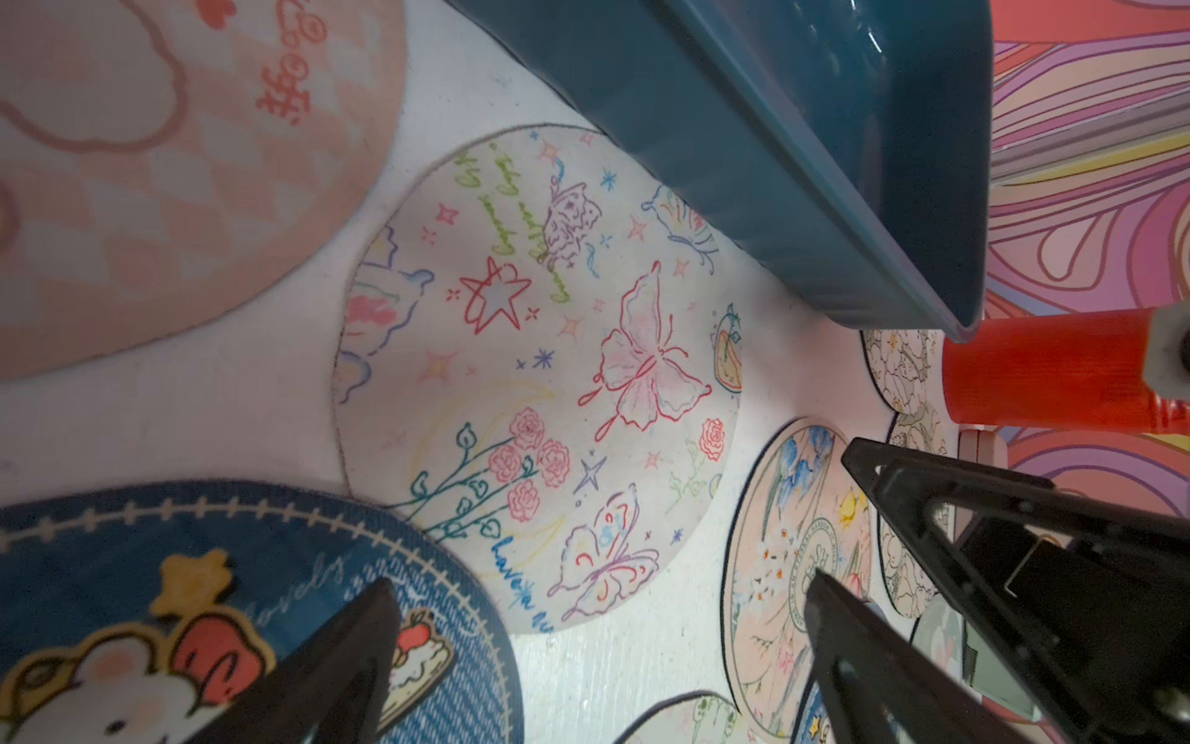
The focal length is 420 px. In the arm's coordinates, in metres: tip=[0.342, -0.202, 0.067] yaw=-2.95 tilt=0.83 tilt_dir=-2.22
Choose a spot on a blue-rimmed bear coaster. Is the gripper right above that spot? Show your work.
Blue-rimmed bear coaster: at (167, 584)
Going straight down, the gripper lands at: (494, 537)
Offset right in the image ≈ -0.075 m
Offset up in the image ≈ 0.005 m (measured parallel to the ground, though from here the point appears below the landing spot)
Image right, in the arm's axes = (cos(yaw), sin(yaw)) = (cos(-2.95), sin(-2.95)) = (-0.982, -0.190)
Image up, in the arm's axes = (-sin(yaw), cos(yaw)) = (0.190, -0.982)
Move = offset right · image right + offset up · image up = -0.075 · (-0.982, -0.190) + 0.005 · (0.190, -0.982) = (0.075, 0.009) m
New position = tip + move = (0.342, -0.202) + (0.075, 0.009) = (0.417, -0.193) m
Distance to move = √(0.075² + 0.009²) = 0.076 m
Lined up (within 0.02 m)? 0.076 ≥ 0.02, so no
